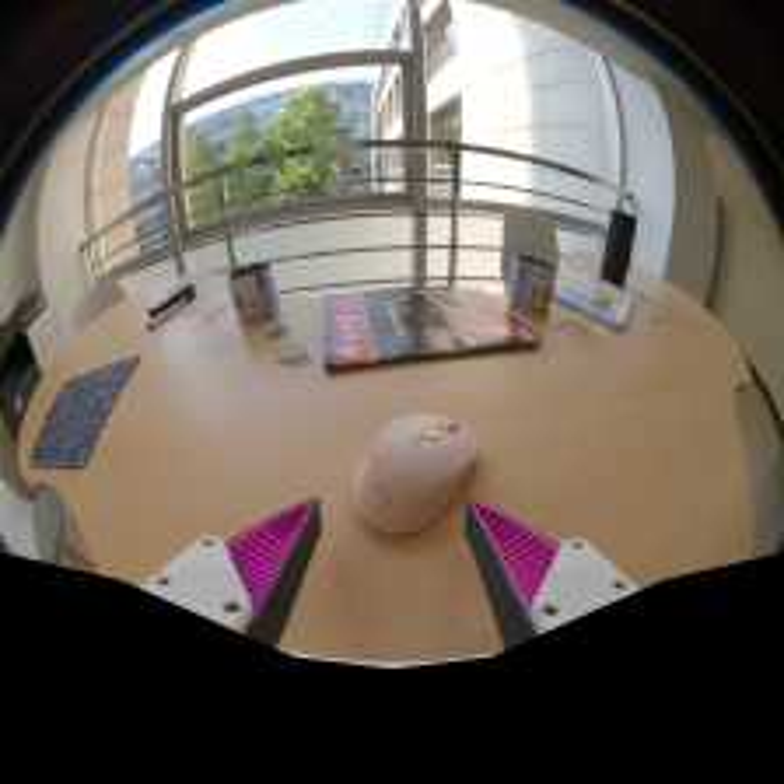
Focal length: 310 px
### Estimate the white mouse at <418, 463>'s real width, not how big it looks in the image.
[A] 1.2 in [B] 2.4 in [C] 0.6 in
B

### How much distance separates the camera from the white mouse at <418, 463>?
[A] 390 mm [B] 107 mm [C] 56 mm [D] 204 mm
D

